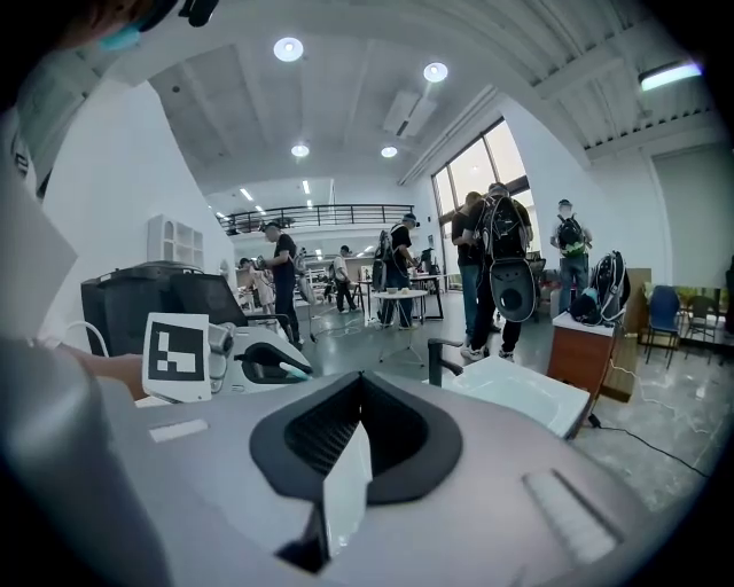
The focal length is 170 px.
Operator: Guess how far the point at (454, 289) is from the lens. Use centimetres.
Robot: 555.5
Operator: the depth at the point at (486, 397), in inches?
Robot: 16.1
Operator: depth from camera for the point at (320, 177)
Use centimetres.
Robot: 588.8
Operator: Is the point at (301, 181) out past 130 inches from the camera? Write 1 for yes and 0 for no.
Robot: 1
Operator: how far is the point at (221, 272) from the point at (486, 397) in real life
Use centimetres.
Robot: 446.1
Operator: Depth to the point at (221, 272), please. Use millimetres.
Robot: 3171
